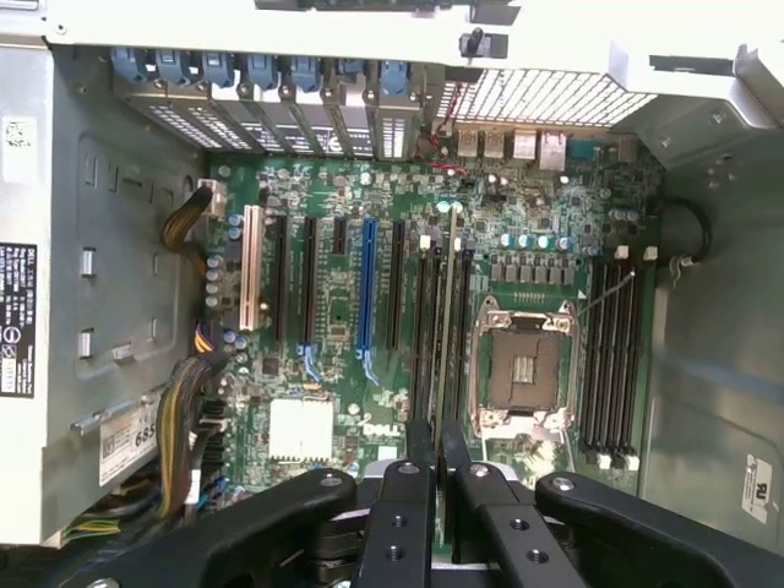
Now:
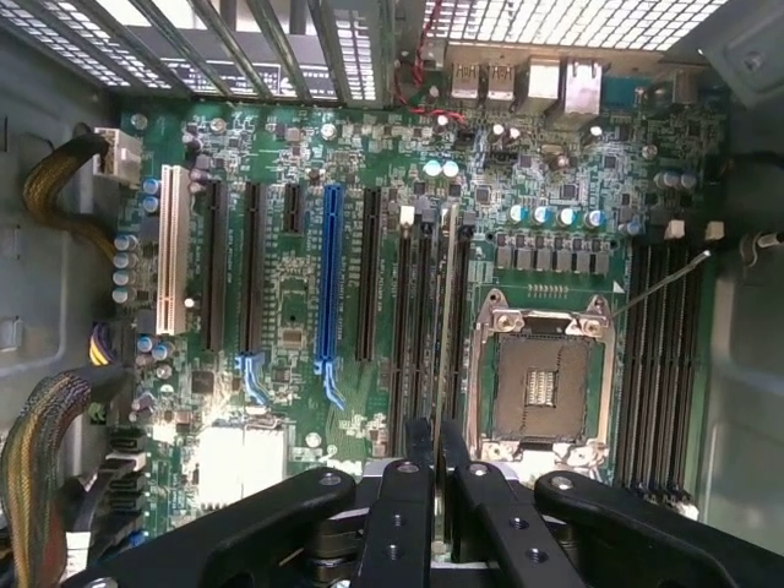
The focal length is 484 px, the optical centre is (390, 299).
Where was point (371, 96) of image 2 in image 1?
[399, 154]
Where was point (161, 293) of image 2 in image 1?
[243, 299]
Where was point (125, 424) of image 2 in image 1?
[213, 397]
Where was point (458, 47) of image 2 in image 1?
[463, 123]
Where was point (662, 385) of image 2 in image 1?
[614, 367]
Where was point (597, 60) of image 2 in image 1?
[562, 132]
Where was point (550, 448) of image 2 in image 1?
[531, 415]
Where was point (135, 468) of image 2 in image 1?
[221, 429]
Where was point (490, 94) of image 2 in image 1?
[486, 153]
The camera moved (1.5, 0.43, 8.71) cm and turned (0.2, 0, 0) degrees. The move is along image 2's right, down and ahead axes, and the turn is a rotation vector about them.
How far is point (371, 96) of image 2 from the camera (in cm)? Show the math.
Match in image 1: (399, 154)
Lens distortion: small
Corrected for the turn = (399, 154) rotated by (-0.2, 0, 0) degrees = (399, 156)
Shift in y = 156 - 96 = 60 px
Pixels from centre = 156 - 299 = -143 px
Depth = (focal length · move down - pixels from centre · move ahead) / shift = (484 · 0.43 - (-143) · 8.71) / 60 = (208.12 - (-1245.53)) / 60 = 1453.65 / 60 = 24.2 cm
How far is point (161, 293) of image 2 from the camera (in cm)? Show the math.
Match in image 1: (243, 299)
Lens distortion: small
Corrected for the turn = (243, 299) rotated by (-0.2, 0, 0) degrees = (243, 301)
Shift in x = 243 - 161 = 82 px
Pixels from centre = 243 - 390 = -147 px
Depth = (focal length · move right - pixels from centre · move ahead) / shift = (484 · 1.5 - (-147) · 8.71) / 82 = (726 - (-1280.37)) / 82 = 2006.37 / 82 = 24.5 cm
